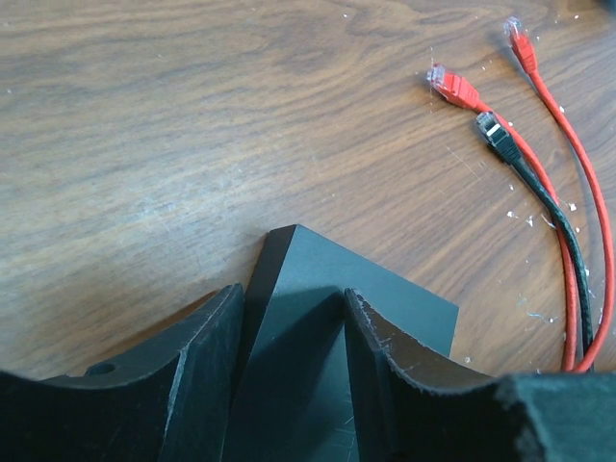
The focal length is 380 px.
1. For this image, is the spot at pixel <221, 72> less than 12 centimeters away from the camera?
no
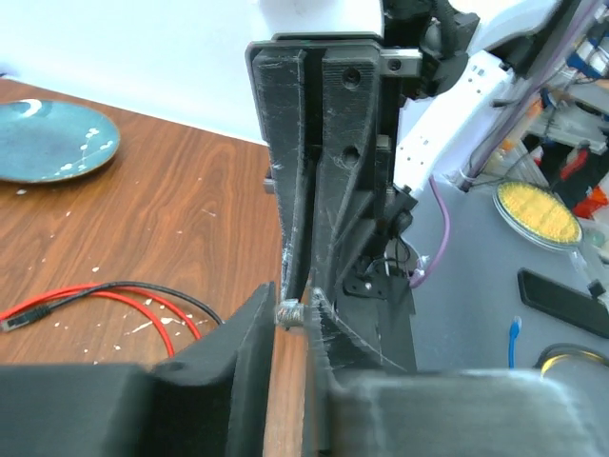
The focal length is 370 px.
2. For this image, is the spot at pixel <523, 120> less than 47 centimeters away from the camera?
no
